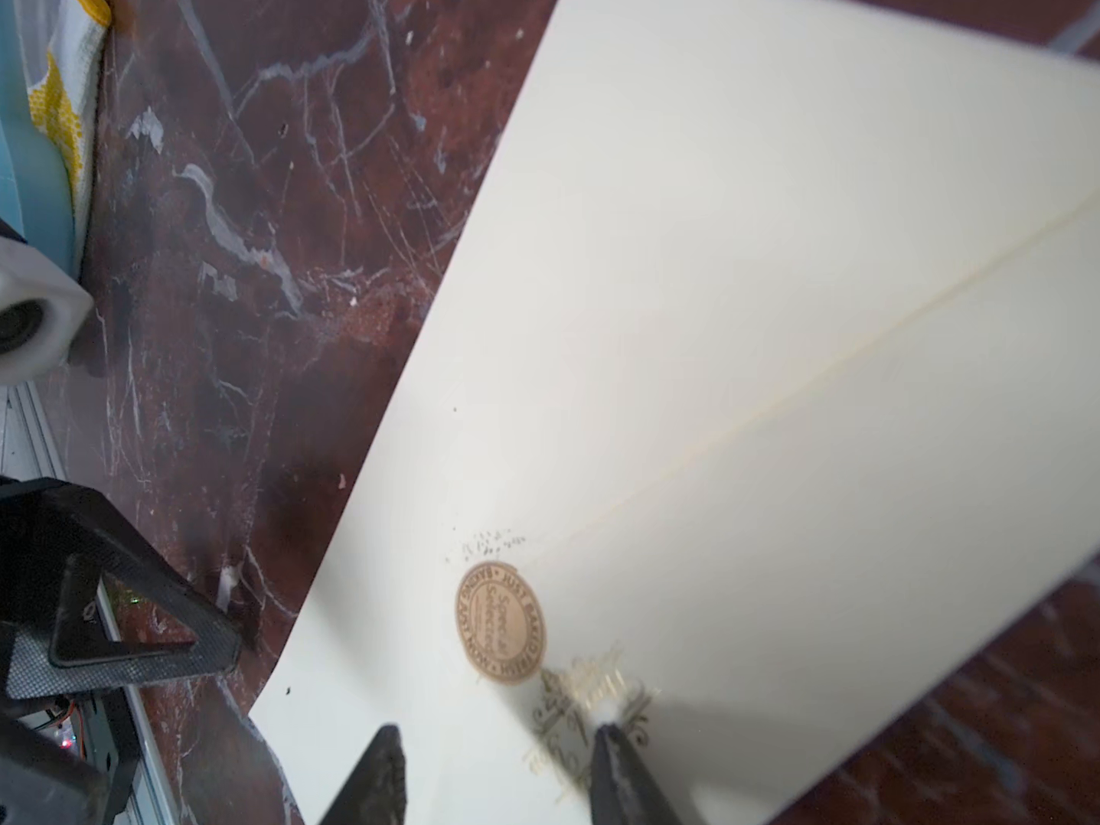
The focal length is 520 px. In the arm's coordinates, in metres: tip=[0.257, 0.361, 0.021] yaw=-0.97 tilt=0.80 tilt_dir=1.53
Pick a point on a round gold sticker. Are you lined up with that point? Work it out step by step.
Round gold sticker: pixel (499, 616)
Going straight down, the gripper lands at: (543, 716)
Error right in the image ≈ -0.012 m
Error up in the image ≈ 0.017 m
Image right, in the arm's axes = (cos(yaw), sin(yaw)) = (cos(-0.97), sin(-0.97)) = (0.565, -0.825)
Image up, in the arm's axes = (-sin(yaw), cos(yaw)) = (0.825, 0.565)
Move = error right × image right + error up × image up = -0.012 × (0.565, -0.825) + 0.017 × (0.825, 0.565) = (0.007, 0.020) m
Goal = tip + move = (0.257, 0.361) + (0.007, 0.020) = (0.264, 0.381) m
Distance to move = √(0.007² + 0.020²) = 0.021 m
Lined up (within 0.02 m)? 0.021 ≥ 0.02, so no
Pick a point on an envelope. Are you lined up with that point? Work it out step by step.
Envelope: pixel (830, 342)
Going straight down, the gripper lands at: (543, 716)
Error right in the image ≈ 0.049 m
Error up in the image ≈ 0.066 m
Image right, in the arm's axes = (cos(yaw), sin(yaw)) = (cos(-0.97), sin(-0.97)) = (0.565, -0.825)
Image up, in the arm's axes = (-sin(yaw), cos(yaw)) = (0.825, 0.565)
Move = error right × image right + error up × image up = 0.049 × (0.565, -0.825) + 0.066 × (0.825, 0.565) = (0.082, -0.003) m
Goal = tip + move = (0.257, 0.361) + (0.082, -0.003) = (0.339, 0.358) m
Distance to move = √(0.082² + (-0.003)²) = 0.082 m
Lined up (within 0.02 m)? 0.082 ≥ 0.02, so no
